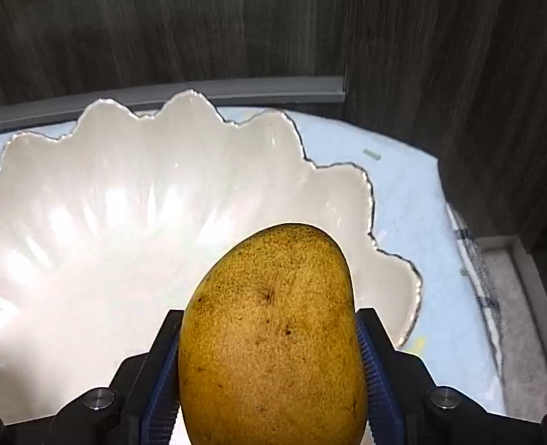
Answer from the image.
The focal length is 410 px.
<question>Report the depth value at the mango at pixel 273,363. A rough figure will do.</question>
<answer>Approx. 88 millimeters</answer>
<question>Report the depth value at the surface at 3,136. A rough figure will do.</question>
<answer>Approx. 350 millimeters</answer>
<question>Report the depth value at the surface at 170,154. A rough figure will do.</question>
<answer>Approx. 260 millimeters</answer>
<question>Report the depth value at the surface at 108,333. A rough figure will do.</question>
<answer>Approx. 223 millimeters</answer>
